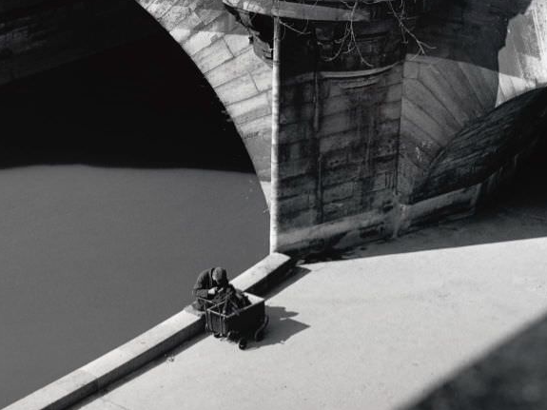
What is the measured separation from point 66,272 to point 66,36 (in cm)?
1050

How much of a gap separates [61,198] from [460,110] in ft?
21.9

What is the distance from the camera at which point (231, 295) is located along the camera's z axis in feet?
39.5

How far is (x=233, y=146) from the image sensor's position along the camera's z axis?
61.0ft

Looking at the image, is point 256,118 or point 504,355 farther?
point 256,118

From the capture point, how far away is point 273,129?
1338 centimetres

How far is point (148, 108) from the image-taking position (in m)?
20.8

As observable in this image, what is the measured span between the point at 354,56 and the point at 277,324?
11.6 feet

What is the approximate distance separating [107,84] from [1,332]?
1029 centimetres

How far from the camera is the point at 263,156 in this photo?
566 inches

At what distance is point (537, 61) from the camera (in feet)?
41.7

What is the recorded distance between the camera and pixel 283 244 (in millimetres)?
14052

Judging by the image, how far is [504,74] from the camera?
43.2 feet

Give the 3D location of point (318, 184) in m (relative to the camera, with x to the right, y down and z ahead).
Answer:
(0.60, -0.28, 14.02)

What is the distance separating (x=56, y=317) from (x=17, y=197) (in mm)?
4114

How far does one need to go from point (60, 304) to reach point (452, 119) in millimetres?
5713

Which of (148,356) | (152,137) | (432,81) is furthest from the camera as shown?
(152,137)

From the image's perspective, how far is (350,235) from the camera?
47.9ft

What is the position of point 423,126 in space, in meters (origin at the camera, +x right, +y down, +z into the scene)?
(2.03, -1.06, 14.19)

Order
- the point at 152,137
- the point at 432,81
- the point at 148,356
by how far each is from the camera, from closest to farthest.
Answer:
the point at 148,356 → the point at 432,81 → the point at 152,137

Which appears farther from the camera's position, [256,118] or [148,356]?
[256,118]

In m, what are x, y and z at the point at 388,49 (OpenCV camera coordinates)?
(1.49, -2.00, 13.51)

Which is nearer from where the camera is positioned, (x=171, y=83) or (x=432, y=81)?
(x=432, y=81)
